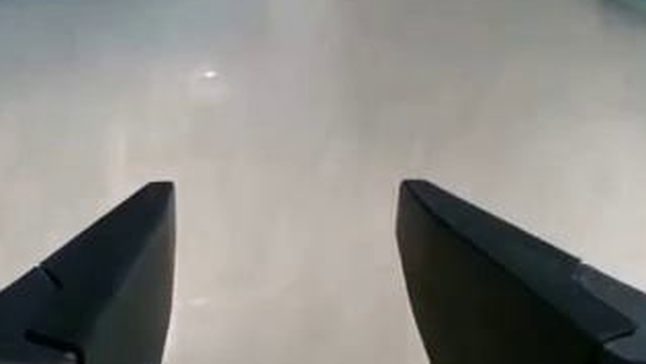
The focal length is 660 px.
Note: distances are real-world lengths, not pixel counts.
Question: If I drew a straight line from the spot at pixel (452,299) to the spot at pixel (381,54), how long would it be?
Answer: approximately 21.5 centimetres

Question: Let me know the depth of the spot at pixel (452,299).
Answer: approximately 9.2 centimetres

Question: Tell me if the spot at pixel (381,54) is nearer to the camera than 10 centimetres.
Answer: no

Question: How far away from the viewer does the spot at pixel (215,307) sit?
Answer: approximately 26.7 centimetres

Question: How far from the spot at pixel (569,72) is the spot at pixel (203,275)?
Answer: approximately 17.8 centimetres

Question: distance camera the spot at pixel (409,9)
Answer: approximately 30.1 centimetres

